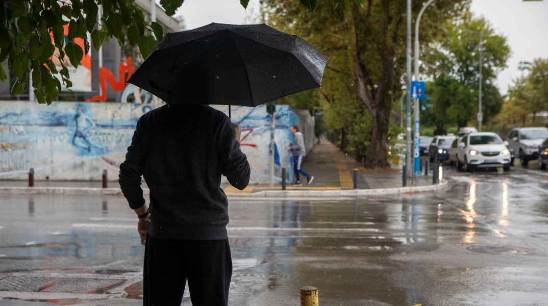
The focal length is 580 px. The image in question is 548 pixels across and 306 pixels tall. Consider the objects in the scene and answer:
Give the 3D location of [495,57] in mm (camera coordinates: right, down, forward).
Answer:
(22840, -9879, 59844)

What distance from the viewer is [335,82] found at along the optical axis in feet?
99.0

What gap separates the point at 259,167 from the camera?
736 inches

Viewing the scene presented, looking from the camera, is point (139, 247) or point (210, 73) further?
point (139, 247)

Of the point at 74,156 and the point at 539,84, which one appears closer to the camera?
the point at 74,156

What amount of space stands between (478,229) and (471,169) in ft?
54.4

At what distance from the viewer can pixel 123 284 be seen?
19.6 ft

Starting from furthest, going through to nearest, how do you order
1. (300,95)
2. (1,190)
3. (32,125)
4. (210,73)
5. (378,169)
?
(300,95)
(378,169)
(32,125)
(1,190)
(210,73)

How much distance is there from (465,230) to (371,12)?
1762cm

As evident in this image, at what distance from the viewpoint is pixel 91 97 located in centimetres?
3003

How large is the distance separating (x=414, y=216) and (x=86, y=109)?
12094 mm

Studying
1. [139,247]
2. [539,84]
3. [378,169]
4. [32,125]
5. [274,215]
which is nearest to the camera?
[139,247]

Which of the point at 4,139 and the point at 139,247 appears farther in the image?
the point at 4,139

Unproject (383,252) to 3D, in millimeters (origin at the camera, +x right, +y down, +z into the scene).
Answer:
(1437, 1297, 7574)

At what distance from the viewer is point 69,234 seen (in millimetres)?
8867

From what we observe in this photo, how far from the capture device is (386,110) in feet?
78.2

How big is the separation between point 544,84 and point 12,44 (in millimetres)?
53039

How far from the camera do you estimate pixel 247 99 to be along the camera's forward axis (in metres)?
3.39

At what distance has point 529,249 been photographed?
788 centimetres

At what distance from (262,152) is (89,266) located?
12.1 m

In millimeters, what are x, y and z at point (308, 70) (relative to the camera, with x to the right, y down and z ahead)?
(202, -476, 3350)

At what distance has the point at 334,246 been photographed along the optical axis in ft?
26.2

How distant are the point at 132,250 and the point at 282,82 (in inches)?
197
